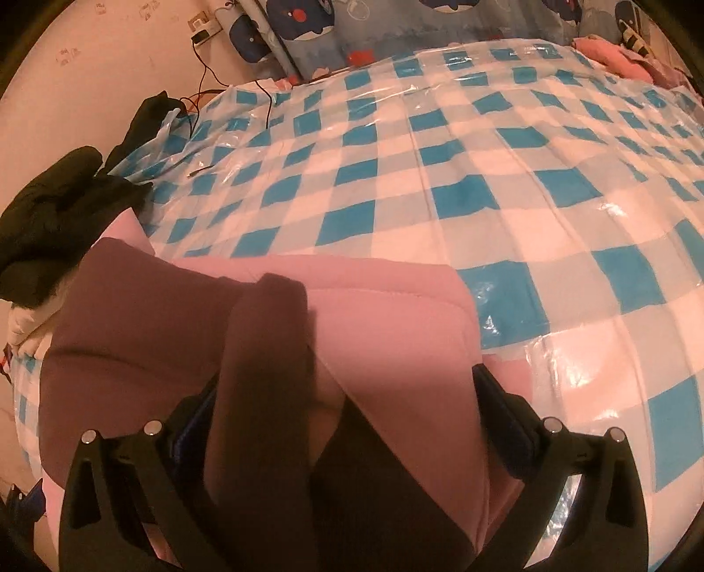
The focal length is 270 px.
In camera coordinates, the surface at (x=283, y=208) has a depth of 324 mm.
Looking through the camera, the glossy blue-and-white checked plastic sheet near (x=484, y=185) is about 226 mm away.
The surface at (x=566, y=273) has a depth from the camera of 147 mm.
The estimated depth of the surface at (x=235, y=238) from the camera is 322 mm.
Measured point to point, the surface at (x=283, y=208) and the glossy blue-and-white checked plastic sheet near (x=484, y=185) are 236 mm apart.
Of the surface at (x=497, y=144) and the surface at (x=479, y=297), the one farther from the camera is the surface at (x=497, y=144).
